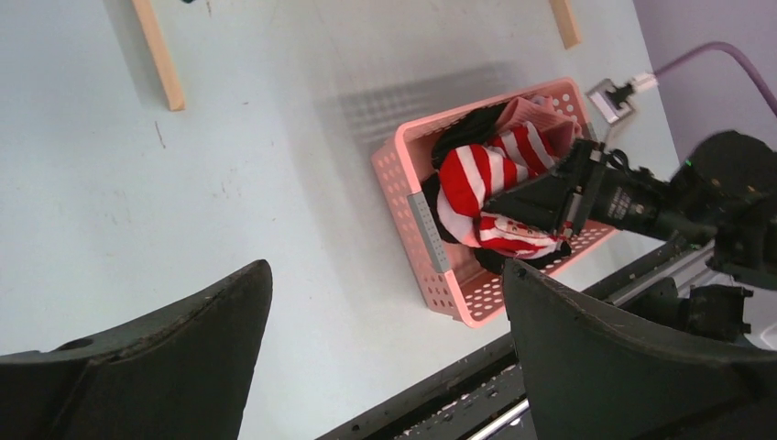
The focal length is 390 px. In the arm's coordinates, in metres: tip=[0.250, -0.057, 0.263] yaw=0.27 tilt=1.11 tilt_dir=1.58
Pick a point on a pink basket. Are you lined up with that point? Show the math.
Pink basket: pixel (454, 295)
Spot straight below the gripper: (267, 280)
Offset right in the picture ≈ 0.159 m
Offset up in the picture ≈ -0.015 m
Picture right, in the arm's axes = (cos(yaw), sin(yaw)) = (cos(0.27), sin(0.27)) = (0.964, 0.267)
Picture up, in the arm's axes = (-sin(yaw), cos(yaw)) = (-0.267, 0.964)
Move = offset right × picture right + offset up × picture up = 0.159 × (0.964, 0.267) + (-0.015) × (-0.267, 0.964) = (0.157, 0.028) m
Target = tip + move = (0.250, -0.057) + (0.157, 0.028) = (0.407, -0.029) m
Length of the move = √(0.157² + 0.028²) = 0.159 m
Lined up (within 0.02 m)? 0.159 ≥ 0.02, so no
